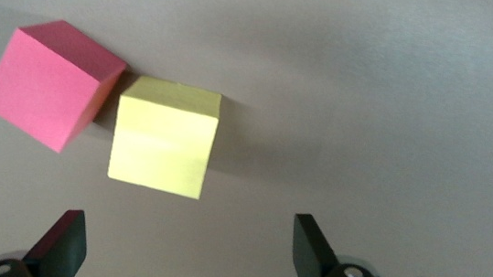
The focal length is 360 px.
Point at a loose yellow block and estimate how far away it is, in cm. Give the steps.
Location: (164, 137)
Edge pixels: (115, 123), (211, 147)
Span in pixels = √((211 - 115)² + (147 - 123)²) = 99 px
Actual span ≈ 6.4 cm
Distance = focal length × actual span / span in pixels = 360 × 6.4 / 99 = 23.3 cm
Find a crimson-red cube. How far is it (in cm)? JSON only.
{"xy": [50, 88], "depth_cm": 22.3}
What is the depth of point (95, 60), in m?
0.244
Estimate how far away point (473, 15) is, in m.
0.256
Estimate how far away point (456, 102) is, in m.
0.275
